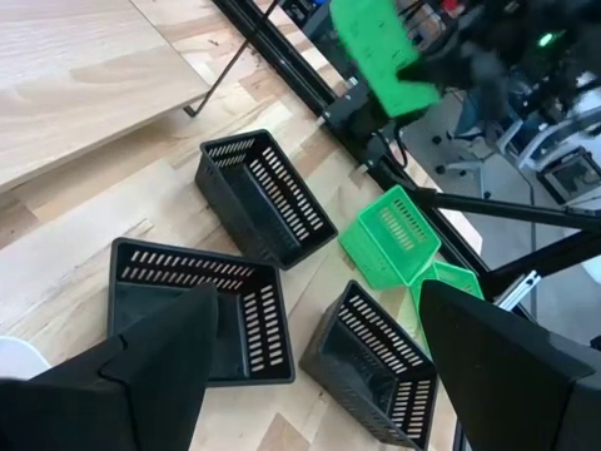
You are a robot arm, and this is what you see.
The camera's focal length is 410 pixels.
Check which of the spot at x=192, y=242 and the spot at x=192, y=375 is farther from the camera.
The spot at x=192, y=242
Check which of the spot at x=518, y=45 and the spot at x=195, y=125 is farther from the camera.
The spot at x=195, y=125
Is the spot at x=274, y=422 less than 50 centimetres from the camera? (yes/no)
Yes
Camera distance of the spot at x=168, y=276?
35.5 centimetres
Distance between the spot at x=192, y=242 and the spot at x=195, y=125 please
16.8 centimetres
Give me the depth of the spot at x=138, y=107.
39.1 centimetres
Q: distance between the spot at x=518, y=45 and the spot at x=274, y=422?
40.7 centimetres
